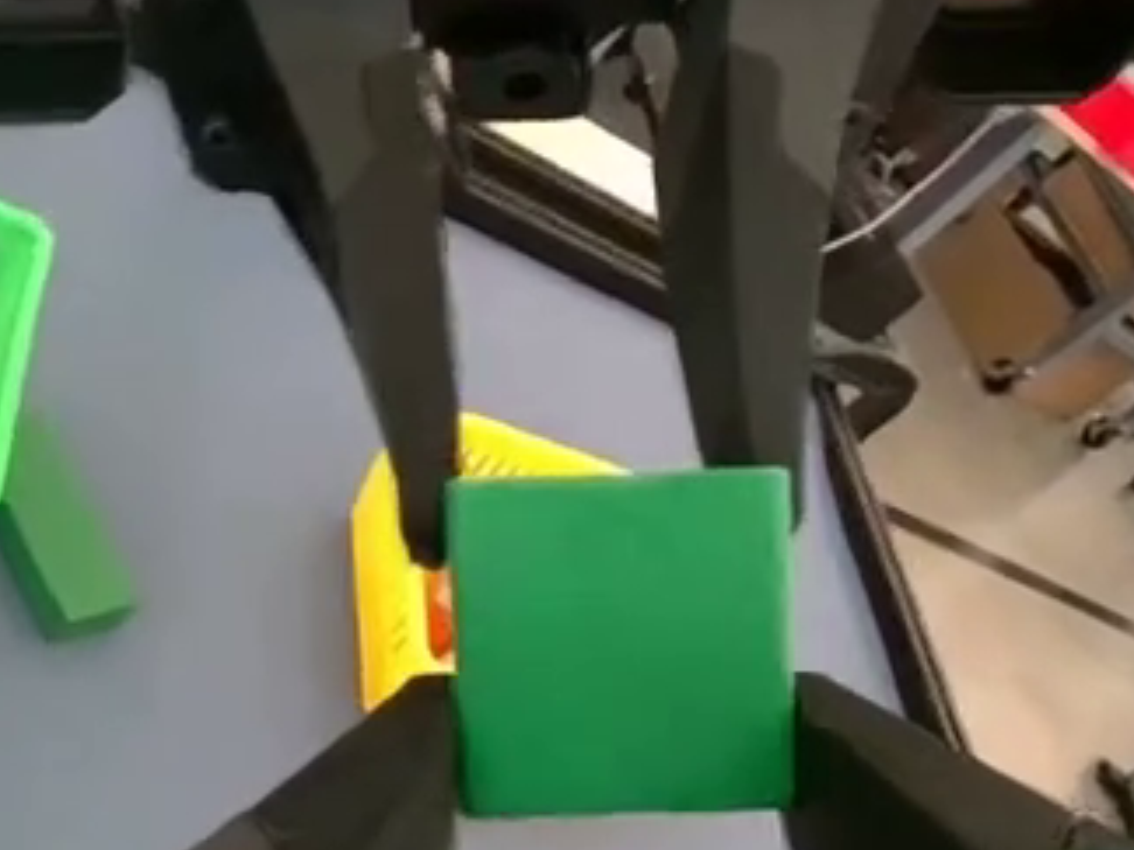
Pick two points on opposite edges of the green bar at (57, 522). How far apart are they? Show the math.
True size ≈ 2.9 cm
Edge pixels: (0, 552), (94, 504)
Apparent size = √((94 - 0)² + (552 - 504)²) = 106 px
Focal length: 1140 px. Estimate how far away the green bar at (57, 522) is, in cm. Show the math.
Distance from the camera = focal length × true size / apparent size = 1140 × 2.9 / 106 = 31.2 cm
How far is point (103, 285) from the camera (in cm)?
41.1
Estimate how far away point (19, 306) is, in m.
0.31
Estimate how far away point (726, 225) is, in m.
0.12
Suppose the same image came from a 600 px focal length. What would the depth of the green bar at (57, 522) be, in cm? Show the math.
Distance from the camera = focal length × true size / apparent size = 600 × 2.9 / 106 = 16.4 cm
